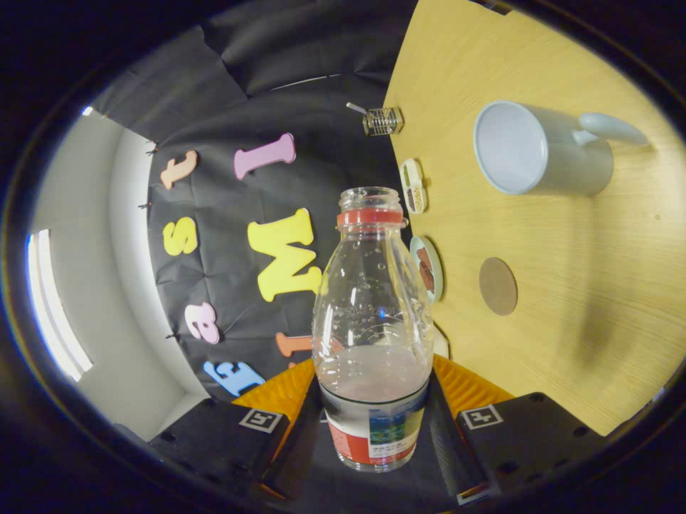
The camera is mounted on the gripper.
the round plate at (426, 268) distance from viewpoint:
54.4 centimetres
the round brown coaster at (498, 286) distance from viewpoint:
29.3 centimetres
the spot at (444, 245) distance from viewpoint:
49.9 centimetres
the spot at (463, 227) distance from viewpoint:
38.2 centimetres
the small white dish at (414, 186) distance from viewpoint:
56.9 centimetres
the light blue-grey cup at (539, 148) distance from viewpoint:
7.6 centimetres
